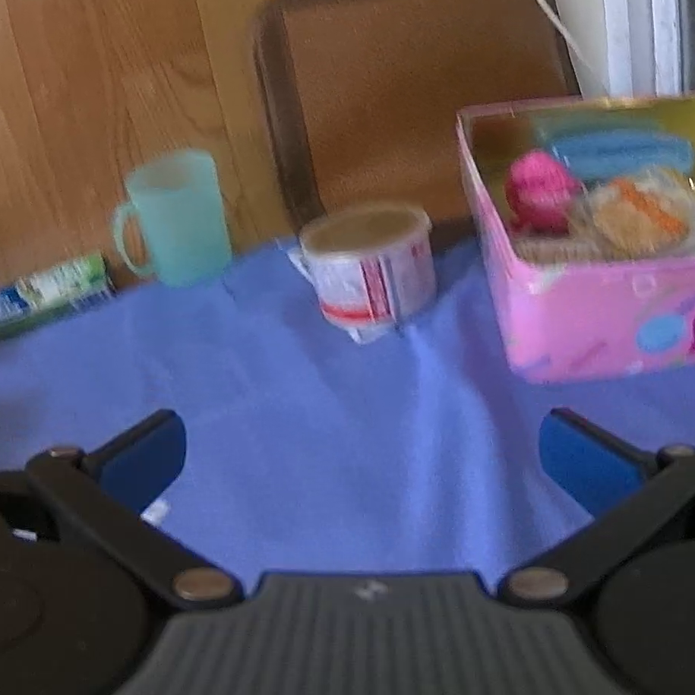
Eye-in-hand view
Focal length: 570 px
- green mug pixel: (177, 216)
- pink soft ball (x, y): (541, 189)
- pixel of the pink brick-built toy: Not in this picture.
